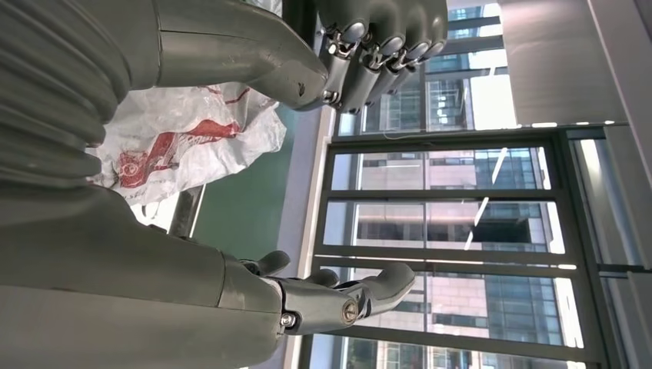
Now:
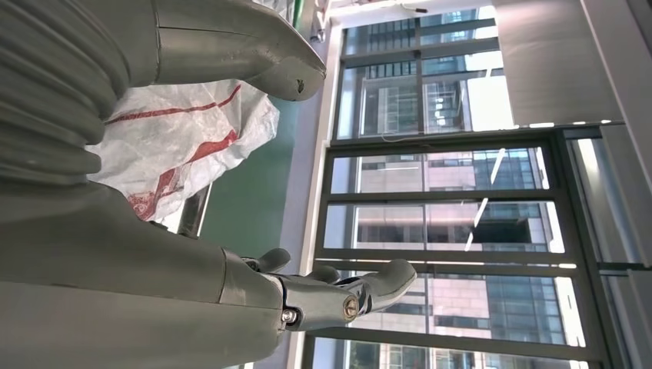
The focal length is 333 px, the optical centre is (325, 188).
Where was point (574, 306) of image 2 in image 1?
[573, 307]
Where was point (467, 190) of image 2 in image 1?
[468, 189]
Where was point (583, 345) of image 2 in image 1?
[581, 346]
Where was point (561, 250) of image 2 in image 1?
[561, 250]
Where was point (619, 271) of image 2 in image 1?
[618, 273]
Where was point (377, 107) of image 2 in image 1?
[380, 104]
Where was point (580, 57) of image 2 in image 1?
[584, 56]
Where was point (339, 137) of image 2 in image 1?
[340, 133]
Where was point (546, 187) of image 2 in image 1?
[547, 188]
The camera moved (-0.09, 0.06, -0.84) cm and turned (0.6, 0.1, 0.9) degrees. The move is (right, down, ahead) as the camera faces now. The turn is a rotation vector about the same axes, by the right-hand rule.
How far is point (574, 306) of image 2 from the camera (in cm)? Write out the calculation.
Match in image 1: (573, 307)
Lens distortion: small
Without the rotation = (573, 307) rotated by (-0.6, -0.1, -0.9) degrees = (575, 307)
Shift in x = 575 − 574 = 1 px, too small to triangulate
Estimated depth ≈ 236.6 cm
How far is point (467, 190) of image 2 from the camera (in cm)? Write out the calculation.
Match in image 1: (468, 189)
Lens distortion: small
Without the rotation = (468, 189) rotated by (-0.6, -0.1, -0.9) degrees = (467, 190)
Shift in x = 467 − 467 = 0 px, too small to triangulate
Estimated depth ≈ 292.7 cm
